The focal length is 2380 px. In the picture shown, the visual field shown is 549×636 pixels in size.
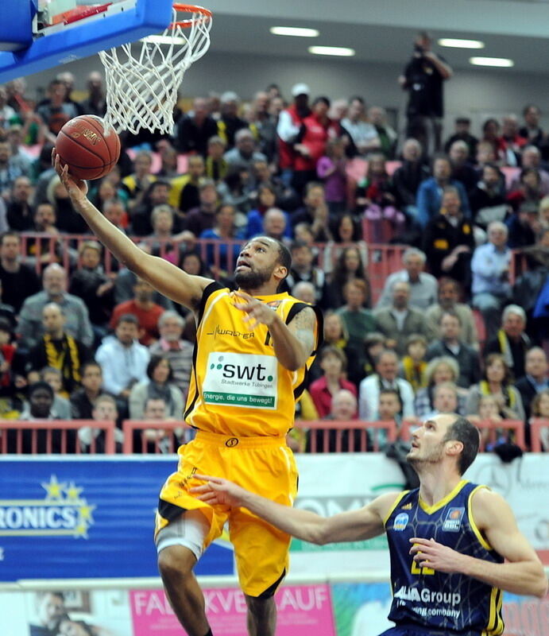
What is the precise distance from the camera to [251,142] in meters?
34.9

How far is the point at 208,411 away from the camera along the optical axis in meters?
13.4

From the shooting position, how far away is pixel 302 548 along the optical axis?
22.0m

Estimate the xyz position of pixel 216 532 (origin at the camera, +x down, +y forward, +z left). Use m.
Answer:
(1.20, 13.35, 0.32)

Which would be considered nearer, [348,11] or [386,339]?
[386,339]

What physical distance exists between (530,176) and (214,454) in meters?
23.6

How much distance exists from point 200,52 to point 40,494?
25.0ft

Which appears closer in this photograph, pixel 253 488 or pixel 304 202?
pixel 253 488

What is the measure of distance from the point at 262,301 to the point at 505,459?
9.65m

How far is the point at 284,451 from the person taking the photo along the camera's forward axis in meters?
13.8

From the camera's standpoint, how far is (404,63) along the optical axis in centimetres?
5317

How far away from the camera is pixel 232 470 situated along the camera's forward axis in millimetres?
13354

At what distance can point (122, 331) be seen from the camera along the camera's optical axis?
25074mm

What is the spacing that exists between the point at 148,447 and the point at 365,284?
275 inches

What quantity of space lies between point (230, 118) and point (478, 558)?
26.3 m

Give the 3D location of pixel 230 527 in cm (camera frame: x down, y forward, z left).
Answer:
(120, 1362, 25)

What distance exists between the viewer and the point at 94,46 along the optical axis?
12.6 m

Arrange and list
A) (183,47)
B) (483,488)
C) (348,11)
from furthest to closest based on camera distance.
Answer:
(348,11), (183,47), (483,488)

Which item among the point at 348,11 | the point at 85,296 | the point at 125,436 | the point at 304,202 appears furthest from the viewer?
the point at 348,11

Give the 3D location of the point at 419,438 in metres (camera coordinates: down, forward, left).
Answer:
(0.61, 12.04, -0.73)

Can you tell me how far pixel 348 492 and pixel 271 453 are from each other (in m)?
8.79

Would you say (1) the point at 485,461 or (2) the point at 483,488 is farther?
(1) the point at 485,461

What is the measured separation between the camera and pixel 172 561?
508 inches
